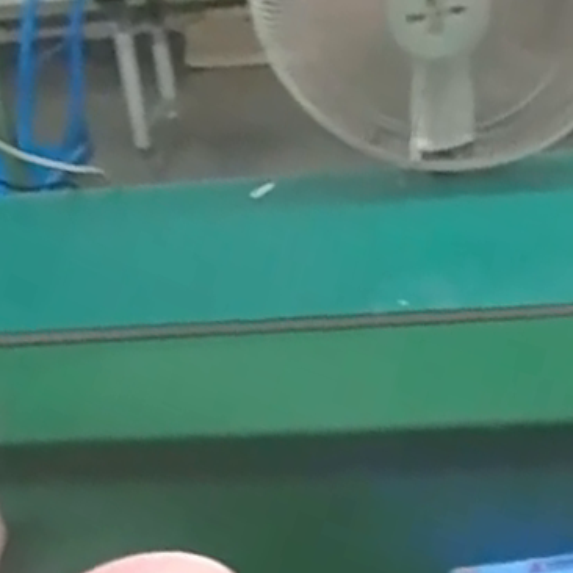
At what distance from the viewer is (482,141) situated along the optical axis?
129.1cm

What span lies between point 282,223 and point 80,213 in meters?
0.280

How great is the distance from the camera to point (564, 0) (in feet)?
3.706

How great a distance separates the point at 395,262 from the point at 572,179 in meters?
0.231

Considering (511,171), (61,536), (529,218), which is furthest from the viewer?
(511,171)

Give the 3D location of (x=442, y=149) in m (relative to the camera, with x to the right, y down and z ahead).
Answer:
(0.187, -0.164, 1.314)

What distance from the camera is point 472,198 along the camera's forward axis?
46.40 inches

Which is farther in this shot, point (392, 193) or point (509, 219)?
point (392, 193)

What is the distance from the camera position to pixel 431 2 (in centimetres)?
110.7

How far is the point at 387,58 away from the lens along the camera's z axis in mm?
1218

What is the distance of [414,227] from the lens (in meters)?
1.147

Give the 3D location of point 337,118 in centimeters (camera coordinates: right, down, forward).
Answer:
(5.7, -18.5, 121.9)

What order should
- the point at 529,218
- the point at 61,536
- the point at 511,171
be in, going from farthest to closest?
the point at 511,171 > the point at 529,218 > the point at 61,536

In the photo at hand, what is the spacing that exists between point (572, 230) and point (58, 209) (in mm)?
653

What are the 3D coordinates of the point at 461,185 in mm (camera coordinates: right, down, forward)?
(195, -112, 1220)

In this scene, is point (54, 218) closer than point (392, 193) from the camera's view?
No

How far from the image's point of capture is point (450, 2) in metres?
1.106

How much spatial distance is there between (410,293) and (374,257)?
0.340 feet

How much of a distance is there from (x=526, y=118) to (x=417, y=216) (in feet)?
0.581

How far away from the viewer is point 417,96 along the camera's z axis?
1.288 metres

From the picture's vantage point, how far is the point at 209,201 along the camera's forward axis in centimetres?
130.1

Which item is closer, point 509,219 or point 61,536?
point 61,536

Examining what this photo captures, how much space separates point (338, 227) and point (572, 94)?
0.285 meters
